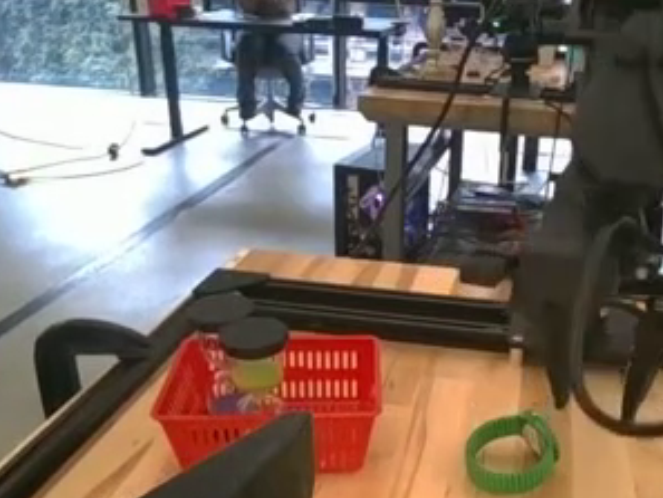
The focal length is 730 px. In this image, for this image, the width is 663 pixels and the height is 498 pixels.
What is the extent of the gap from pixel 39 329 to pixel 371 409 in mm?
2377

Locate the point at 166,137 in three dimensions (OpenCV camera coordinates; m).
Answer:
(-1.039, -0.709, 4.966)

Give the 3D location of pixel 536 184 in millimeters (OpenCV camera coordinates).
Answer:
(993, -314, 3425)

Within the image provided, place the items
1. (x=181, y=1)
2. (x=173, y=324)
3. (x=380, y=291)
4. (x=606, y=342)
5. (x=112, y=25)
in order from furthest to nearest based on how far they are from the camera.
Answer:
(x=112, y=25) → (x=181, y=1) → (x=380, y=291) → (x=173, y=324) → (x=606, y=342)

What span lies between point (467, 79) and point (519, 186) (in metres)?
1.460

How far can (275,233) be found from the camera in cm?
343.9

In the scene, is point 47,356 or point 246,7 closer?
point 47,356

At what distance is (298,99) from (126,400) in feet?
14.270

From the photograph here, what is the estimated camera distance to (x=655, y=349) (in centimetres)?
38.5

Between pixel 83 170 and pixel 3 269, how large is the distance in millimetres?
1391

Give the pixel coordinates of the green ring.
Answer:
[512,452]

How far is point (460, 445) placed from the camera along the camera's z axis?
53.5 cm

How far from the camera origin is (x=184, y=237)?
11.254 feet

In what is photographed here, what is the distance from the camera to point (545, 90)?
1860 mm

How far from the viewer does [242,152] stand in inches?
187.34

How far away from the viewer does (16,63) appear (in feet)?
17.827

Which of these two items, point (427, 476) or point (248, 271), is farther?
point (248, 271)

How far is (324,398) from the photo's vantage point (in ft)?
1.938
